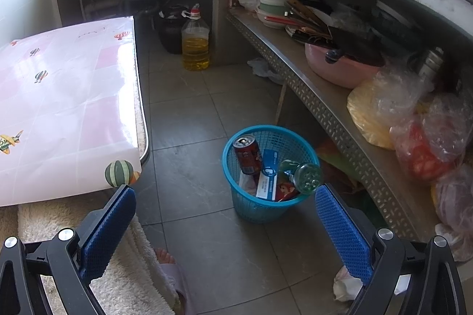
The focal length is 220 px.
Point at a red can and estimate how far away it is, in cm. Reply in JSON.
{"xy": [248, 154], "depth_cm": 55.4}
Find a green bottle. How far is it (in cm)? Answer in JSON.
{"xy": [302, 174], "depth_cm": 46.3}
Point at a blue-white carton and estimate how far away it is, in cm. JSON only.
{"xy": [268, 178], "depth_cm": 56.5}
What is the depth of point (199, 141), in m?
0.870
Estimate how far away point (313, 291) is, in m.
0.474
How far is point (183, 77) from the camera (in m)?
1.188
